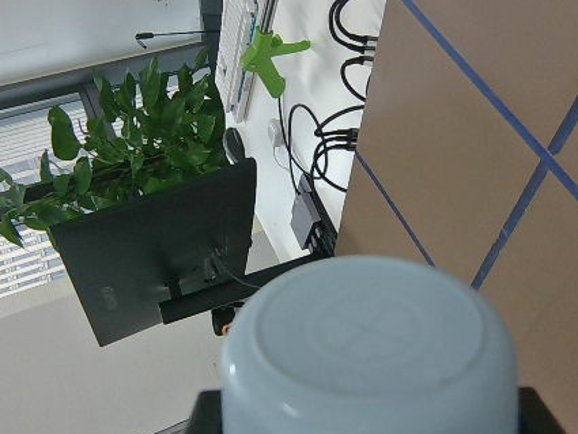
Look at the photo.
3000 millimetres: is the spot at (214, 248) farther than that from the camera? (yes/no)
no

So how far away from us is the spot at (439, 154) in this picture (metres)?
Looks like 0.604 metres.

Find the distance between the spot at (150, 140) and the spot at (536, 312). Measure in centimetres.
Roughly 253.7 centimetres in a straight line.

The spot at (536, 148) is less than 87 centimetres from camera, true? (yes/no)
yes

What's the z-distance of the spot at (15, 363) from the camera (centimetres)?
245.4 centimetres.

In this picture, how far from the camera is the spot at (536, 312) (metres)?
Close to 0.546 metres.

